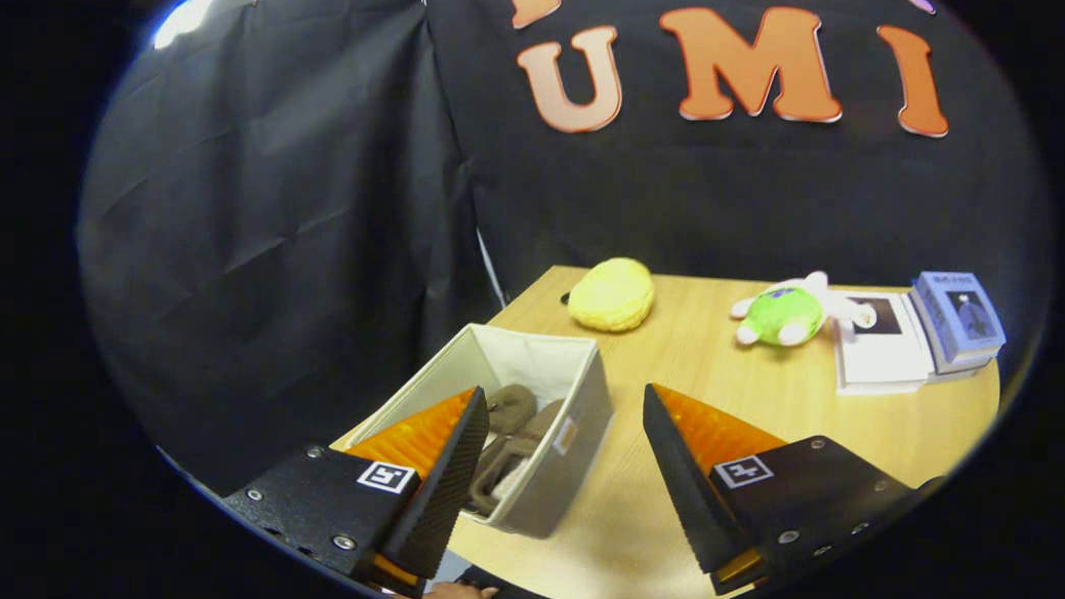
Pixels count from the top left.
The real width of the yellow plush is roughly 15.6 centimetres.
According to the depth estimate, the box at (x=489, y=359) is 44.3 centimetres from the camera.
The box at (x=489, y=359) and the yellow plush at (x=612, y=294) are 25.4 centimetres apart.
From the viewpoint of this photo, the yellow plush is 58.7 centimetres away.
